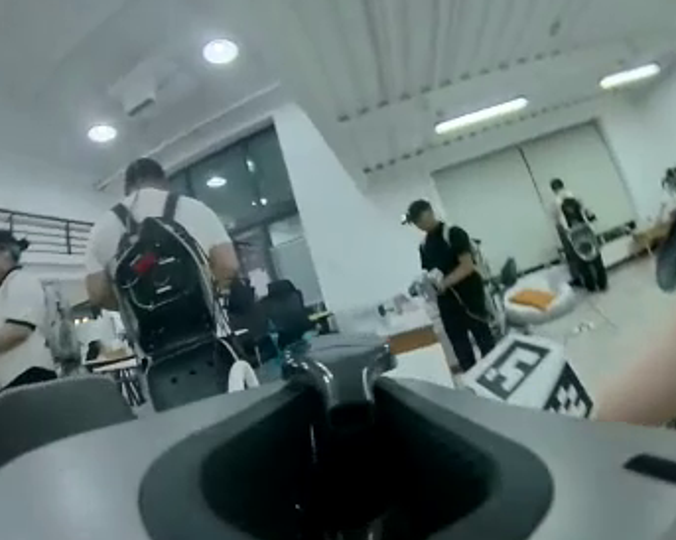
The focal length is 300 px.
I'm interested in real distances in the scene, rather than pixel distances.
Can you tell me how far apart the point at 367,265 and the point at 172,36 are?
468.1 centimetres

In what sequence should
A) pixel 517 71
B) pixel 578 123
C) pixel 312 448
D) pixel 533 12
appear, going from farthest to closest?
pixel 578 123 → pixel 517 71 → pixel 533 12 → pixel 312 448

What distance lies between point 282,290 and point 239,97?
4001mm

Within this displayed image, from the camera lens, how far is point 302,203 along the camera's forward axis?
5.051 metres

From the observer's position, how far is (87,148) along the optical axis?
454.2 centimetres

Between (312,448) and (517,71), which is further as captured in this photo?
(517,71)

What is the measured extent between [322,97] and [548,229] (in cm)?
445.9

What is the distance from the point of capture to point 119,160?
5199 mm

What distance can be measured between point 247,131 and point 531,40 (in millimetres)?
4874

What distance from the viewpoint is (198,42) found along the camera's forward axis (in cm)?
344.2

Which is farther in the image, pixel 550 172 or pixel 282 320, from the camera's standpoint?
pixel 550 172

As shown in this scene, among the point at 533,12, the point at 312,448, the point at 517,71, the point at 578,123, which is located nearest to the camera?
the point at 312,448

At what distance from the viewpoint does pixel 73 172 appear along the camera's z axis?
180.39 inches

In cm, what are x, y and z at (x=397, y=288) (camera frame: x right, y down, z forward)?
(96.5, 31.3, 481.6)

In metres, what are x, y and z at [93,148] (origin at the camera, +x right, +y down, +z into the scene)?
(-4.891, -2.296, 4.608)

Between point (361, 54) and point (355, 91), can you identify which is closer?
point (361, 54)

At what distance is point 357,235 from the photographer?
4.932 m

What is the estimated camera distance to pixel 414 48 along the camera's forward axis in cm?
210.6

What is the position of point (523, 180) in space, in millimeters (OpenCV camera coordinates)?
(3240, -1506, 4524)

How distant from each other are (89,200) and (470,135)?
7.533 metres

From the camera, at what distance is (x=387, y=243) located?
4.858 metres

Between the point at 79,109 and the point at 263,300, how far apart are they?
15.413 ft

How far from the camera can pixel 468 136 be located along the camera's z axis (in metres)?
4.559
